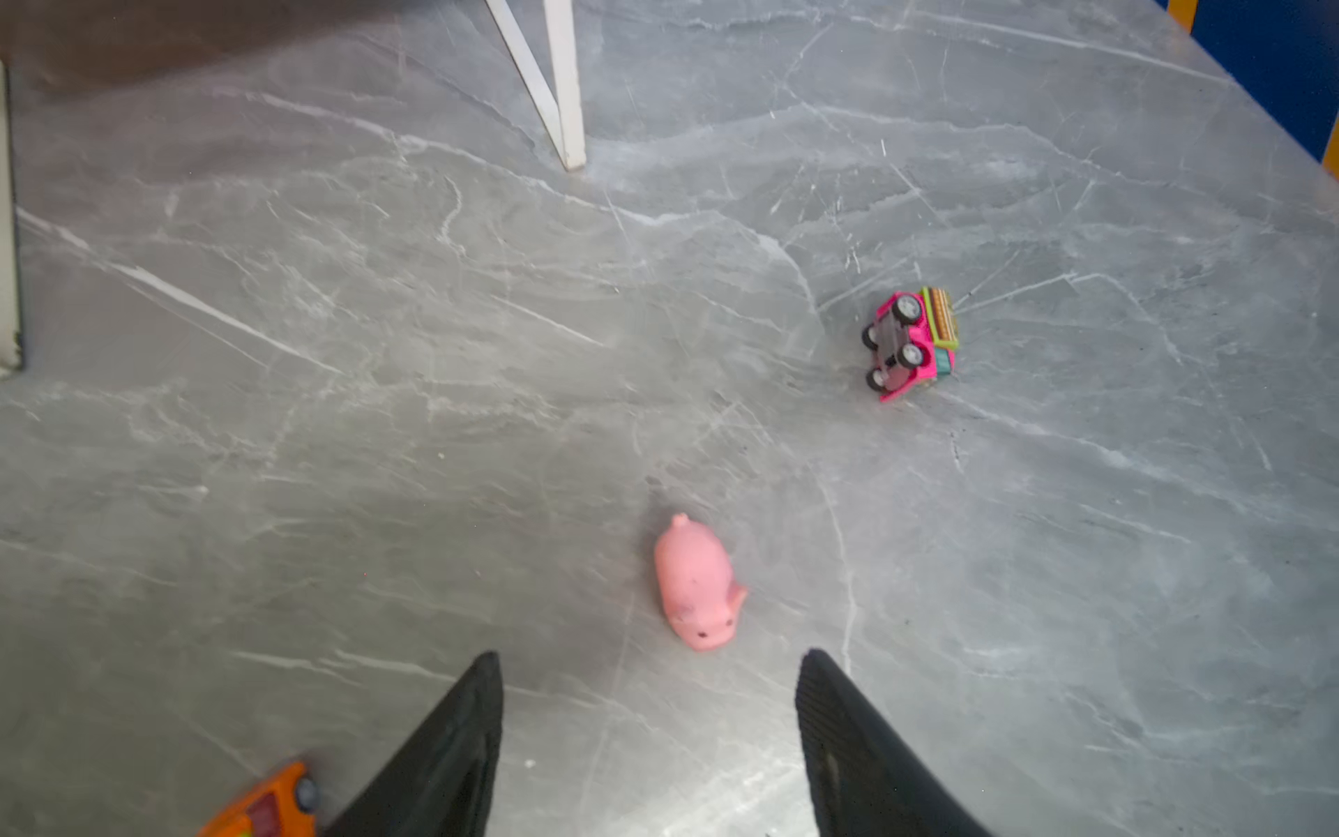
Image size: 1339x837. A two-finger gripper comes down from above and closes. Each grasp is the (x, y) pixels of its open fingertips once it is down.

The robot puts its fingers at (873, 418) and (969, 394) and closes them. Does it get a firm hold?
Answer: No

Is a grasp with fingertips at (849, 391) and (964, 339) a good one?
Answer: Yes

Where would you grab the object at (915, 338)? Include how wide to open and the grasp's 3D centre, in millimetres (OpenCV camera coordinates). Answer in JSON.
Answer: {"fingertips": [[844, 340], [959, 353]], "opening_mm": 60, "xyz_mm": [126, -30, 238]}

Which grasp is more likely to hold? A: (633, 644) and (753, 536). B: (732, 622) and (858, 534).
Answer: A

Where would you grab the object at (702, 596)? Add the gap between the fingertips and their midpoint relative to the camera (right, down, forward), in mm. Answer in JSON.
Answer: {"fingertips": [[635, 620], [744, 547]], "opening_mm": 54, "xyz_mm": [16, 68, 197]}

